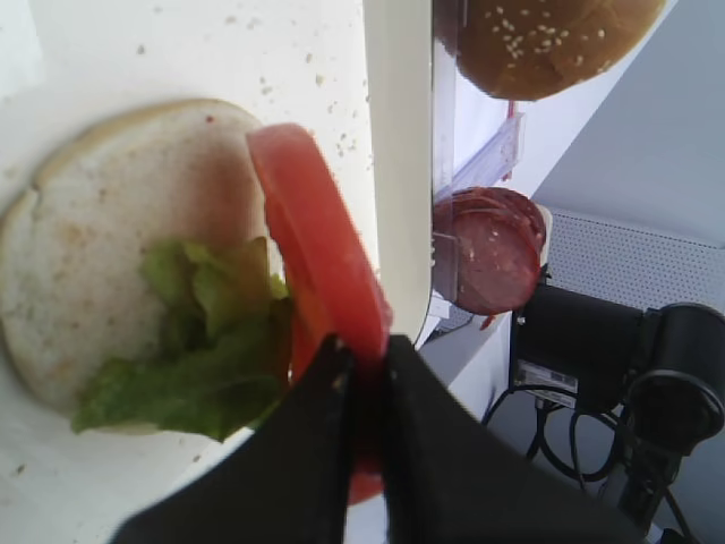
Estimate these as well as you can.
[request] What's the distance from my viewpoint to the spot at (342, 229), in centimeters?
[reply] ~10.6 cm
[request] Give an estimate of the distance between the red tomato slice at (318, 255) and the lettuce leaf at (194, 363). (in centimeters)
[reply] ~4.8 cm
[request] Determine the additional camera distance of the spot at (636, 285) over the lettuce leaf at (194, 363). (in centimeters)
[reply] ~151.4 cm
[request] Tell me the distance from the viewpoint to the spot at (401, 104). (in centimeters)
[reply] ~22.1 cm
[request] Tell me how far it is between the spot at (342, 229) and the spot at (128, 336). (in centimeters)
[reply] ~6.3 cm
[request] Is the spot at (128, 336) further back in the scene than the red tomato slice at (318, 255)?
[reply] Yep
[request] please estimate depth for the spot at (254, 219)
(in centimeters)
[reply] ~15.9 cm
[request] What distance separates the spot at (451, 406) from the camera, in centimeters?
[reply] ~8.6 cm
